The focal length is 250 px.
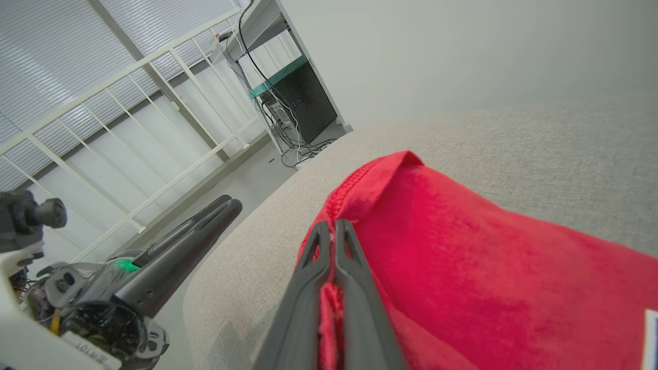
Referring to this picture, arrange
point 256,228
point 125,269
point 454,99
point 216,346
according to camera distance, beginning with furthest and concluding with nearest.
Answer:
1. point 454,99
2. point 256,228
3. point 216,346
4. point 125,269

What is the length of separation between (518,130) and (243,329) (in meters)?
0.374

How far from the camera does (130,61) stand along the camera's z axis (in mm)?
1397

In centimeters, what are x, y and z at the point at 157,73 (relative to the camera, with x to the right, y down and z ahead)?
(-98.4, -74.8, 143.5)

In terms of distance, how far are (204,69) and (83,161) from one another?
0.852 meters

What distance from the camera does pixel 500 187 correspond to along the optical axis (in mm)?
219

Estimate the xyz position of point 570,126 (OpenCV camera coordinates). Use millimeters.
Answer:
(235, -74, 236)

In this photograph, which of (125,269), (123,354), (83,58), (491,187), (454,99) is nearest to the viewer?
(123,354)

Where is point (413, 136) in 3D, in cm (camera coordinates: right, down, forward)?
(14.1, -11.1, 41.8)

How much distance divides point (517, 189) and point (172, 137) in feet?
5.944

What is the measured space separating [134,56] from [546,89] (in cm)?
188.1

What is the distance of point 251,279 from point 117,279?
0.195 meters

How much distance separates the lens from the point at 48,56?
1.204 meters

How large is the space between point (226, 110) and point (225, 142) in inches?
8.11

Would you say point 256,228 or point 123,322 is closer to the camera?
point 123,322

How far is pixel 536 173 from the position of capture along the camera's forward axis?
0.691ft

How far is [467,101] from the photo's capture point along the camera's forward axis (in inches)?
25.19

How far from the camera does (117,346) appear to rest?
0.133m

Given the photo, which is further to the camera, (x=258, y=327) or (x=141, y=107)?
(x=141, y=107)

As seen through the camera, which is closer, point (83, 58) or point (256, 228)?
point (256, 228)

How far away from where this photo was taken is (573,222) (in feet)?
0.526

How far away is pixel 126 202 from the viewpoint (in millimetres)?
1489

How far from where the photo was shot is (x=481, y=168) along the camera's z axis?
0.254 meters
